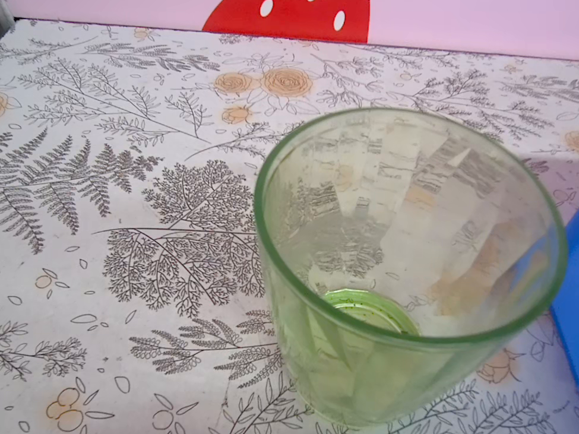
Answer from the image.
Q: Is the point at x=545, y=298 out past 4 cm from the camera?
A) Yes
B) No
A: A
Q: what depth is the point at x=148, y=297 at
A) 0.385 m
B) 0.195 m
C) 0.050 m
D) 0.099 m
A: B
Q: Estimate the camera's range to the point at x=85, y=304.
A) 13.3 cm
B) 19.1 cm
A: B
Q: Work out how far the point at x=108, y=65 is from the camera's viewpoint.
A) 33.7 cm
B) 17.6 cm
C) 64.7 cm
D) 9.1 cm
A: A
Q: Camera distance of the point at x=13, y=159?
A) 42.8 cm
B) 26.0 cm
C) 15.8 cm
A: B
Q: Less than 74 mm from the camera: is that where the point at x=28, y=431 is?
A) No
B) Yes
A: A
